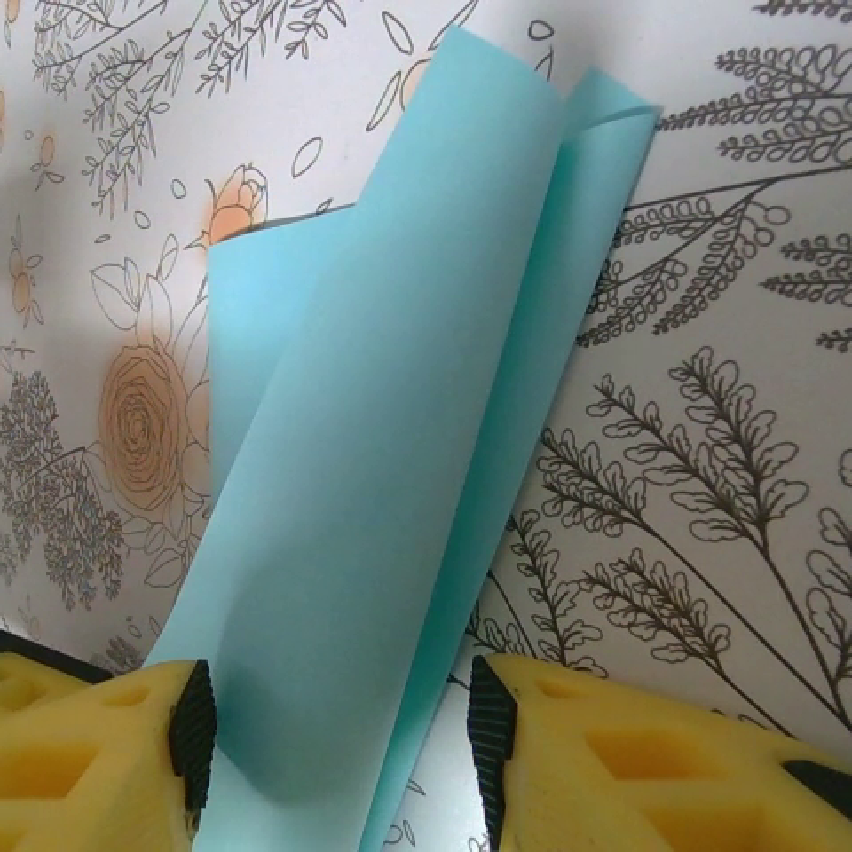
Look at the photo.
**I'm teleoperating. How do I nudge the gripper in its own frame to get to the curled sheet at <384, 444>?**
right by 0.006 m, up by 0.029 m, forward by 0.015 m

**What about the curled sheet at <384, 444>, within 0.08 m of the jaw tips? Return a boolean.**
true

